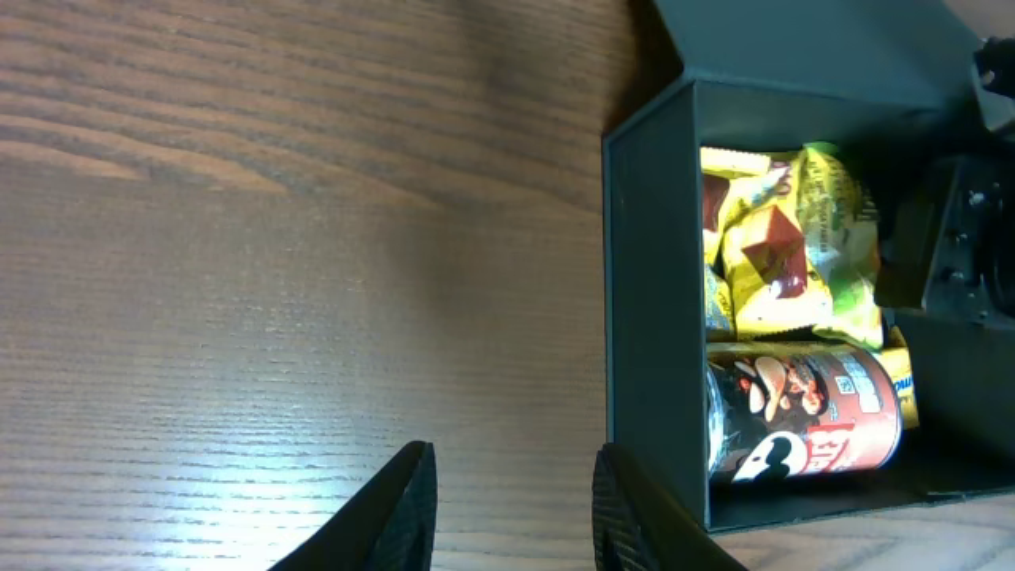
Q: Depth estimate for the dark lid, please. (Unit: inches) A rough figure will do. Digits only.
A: 10
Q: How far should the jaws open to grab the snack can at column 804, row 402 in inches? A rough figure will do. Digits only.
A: 2
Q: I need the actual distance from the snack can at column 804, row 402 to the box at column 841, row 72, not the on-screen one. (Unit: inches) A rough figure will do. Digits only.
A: 6
